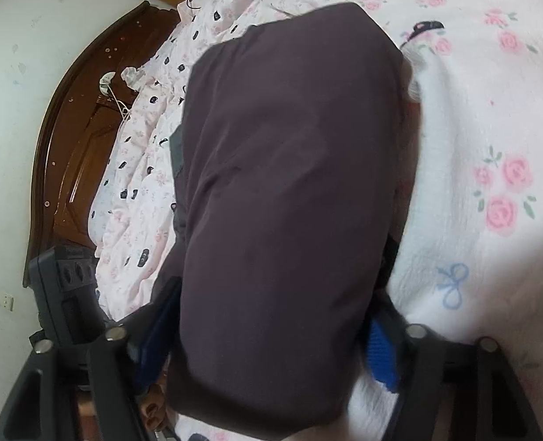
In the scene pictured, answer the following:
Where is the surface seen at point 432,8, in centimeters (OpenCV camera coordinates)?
(9.7, -12.3, 10.2)

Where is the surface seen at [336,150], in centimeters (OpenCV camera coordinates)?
(2.2, -2.4, 8.9)

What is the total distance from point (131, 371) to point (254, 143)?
0.091 metres

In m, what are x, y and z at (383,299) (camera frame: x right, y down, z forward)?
(0.042, 0.030, 0.093)

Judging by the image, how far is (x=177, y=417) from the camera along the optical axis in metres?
0.182

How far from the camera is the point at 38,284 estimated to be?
13.3 cm

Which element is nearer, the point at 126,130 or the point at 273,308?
the point at 273,308

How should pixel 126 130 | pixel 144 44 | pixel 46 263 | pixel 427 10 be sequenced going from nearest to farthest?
1. pixel 427 10
2. pixel 46 263
3. pixel 126 130
4. pixel 144 44

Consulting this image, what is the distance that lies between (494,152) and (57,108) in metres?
1.546

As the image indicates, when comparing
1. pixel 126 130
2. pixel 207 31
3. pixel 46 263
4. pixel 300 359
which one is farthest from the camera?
pixel 126 130

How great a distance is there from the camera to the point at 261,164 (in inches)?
3.78

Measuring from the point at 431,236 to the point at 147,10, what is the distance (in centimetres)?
184.2

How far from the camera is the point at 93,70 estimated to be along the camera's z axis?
1.036 m

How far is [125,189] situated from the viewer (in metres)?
0.684

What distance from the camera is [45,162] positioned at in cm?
95.5

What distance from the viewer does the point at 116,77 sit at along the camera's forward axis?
42.48 inches

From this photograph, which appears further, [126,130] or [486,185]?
[126,130]

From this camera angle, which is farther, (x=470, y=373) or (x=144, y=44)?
(x=144, y=44)

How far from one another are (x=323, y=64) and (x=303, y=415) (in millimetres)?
136

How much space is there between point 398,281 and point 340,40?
101 millimetres

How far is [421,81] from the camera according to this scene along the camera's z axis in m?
0.095

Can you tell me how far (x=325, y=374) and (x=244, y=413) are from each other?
0.111 feet

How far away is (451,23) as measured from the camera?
91 mm
